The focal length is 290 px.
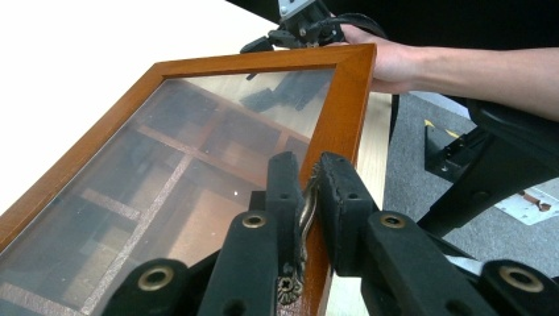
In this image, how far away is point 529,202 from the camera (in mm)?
1341

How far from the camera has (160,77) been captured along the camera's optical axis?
283mm

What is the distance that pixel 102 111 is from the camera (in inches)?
11.24

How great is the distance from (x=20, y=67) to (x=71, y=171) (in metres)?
0.15

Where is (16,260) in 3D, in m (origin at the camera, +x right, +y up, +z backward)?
(-0.169, -0.066, -0.183)

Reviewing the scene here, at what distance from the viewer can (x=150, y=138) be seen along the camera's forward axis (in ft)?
0.76

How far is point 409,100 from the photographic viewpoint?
174.0cm

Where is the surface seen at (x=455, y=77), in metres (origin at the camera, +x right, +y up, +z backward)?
(0.197, 0.091, -0.318)

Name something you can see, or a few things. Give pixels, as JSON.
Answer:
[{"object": "small metal clasp", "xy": [305, 213]}]

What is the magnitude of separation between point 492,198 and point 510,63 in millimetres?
227

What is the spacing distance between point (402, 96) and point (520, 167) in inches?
58.15

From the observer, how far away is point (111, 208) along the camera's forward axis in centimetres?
19.5

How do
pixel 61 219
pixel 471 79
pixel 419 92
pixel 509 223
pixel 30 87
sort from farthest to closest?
pixel 419 92, pixel 509 223, pixel 471 79, pixel 30 87, pixel 61 219

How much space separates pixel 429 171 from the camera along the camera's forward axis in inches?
57.40

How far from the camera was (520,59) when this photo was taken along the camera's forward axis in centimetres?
30.5

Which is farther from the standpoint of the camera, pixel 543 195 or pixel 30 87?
pixel 543 195

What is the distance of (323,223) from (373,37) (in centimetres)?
29.8

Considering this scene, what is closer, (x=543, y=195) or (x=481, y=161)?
(x=481, y=161)
